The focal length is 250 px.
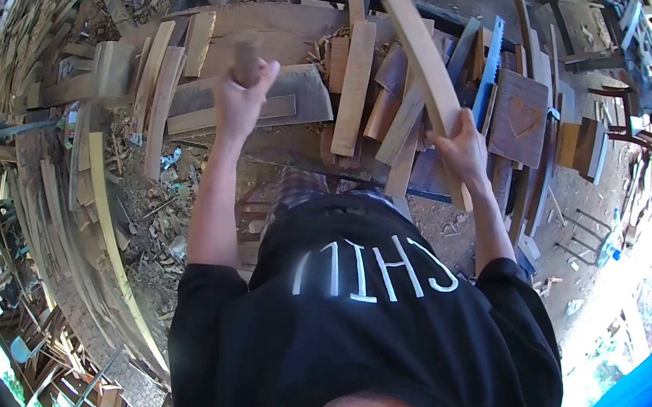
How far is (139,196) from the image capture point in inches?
55.39

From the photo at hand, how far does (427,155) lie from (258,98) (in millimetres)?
413

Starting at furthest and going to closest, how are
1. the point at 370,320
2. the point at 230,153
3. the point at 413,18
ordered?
the point at 413,18, the point at 230,153, the point at 370,320

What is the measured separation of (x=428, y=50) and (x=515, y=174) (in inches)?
18.21

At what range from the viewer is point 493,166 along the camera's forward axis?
53.7 centimetres

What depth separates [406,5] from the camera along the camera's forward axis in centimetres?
31.4

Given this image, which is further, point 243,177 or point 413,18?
point 243,177

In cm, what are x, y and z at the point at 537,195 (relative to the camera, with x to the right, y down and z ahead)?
(59.5, -1.4, 51.7)

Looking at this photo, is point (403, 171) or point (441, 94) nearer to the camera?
point (441, 94)

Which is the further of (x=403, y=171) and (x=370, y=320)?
(x=403, y=171)

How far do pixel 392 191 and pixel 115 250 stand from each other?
7.057 feet

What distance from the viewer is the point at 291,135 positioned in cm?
61.4

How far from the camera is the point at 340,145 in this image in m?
0.510

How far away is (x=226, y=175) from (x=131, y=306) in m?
2.527

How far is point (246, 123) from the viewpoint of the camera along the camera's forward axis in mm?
282

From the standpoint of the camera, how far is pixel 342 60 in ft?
1.616

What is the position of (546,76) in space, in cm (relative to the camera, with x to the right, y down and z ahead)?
(65.0, -36.6, 44.2)

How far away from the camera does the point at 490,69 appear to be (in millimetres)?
435

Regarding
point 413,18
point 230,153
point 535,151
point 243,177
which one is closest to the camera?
point 230,153

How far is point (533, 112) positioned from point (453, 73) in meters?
0.242

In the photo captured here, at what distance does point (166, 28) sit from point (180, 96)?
9.73 inches

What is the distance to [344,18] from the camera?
18.84 inches

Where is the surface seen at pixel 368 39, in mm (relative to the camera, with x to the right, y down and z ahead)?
(94, -363, 463)
